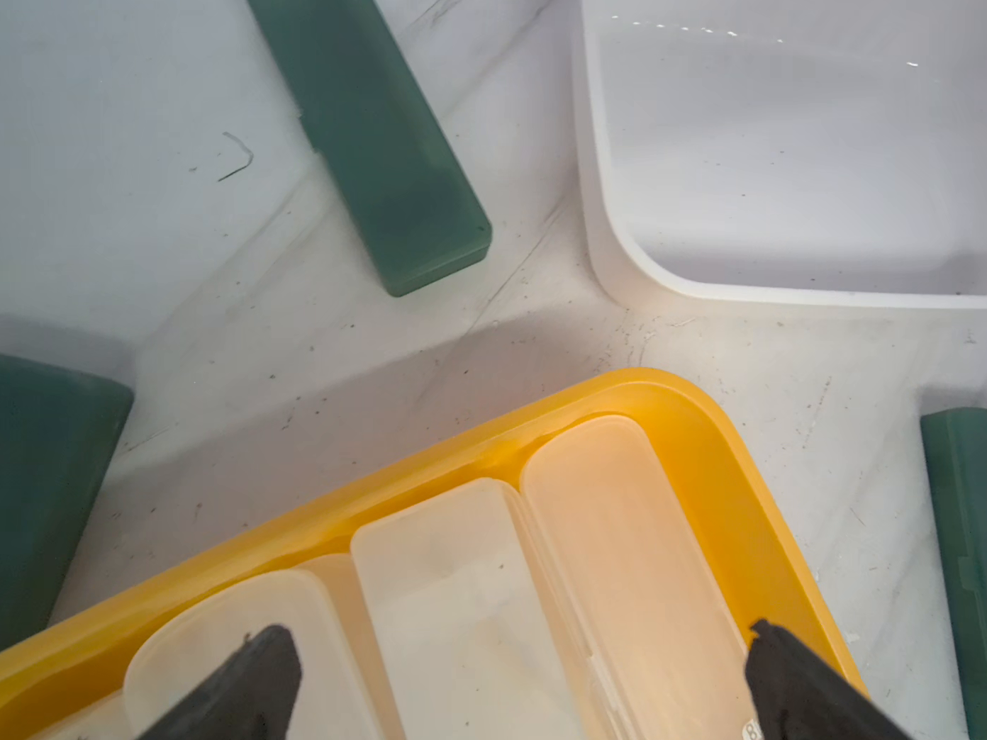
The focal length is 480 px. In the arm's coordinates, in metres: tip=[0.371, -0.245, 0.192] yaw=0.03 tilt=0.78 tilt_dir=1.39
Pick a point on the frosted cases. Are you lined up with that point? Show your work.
Frosted cases: pixel (452, 627)
Spot straight below the gripper: (481, 591)
Offset right in the picture ≈ -0.011 m
Offset up in the picture ≈ -0.013 m
Picture right, in the arm's axes = (cos(yaw), sin(yaw)) = (cos(0.03), sin(0.03)) = (1.000, 0.030)
Picture up, in the arm's axes = (-sin(yaw), cos(yaw)) = (-0.030, 1.000)
Move = offset right × picture right + offset up × picture up = -0.011 × (1.000, 0.030) + (-0.013) × (-0.030, 1.000) = (-0.011, -0.013) m
New position = tip + move = (0.371, -0.245) + (-0.011, -0.013) = (0.360, -0.258) m
Length of the move = √((-0.011)² + (-0.013)²) = 0.017 m
Lined up (within 0.02 m)? 0.017 < 0.02, so yes
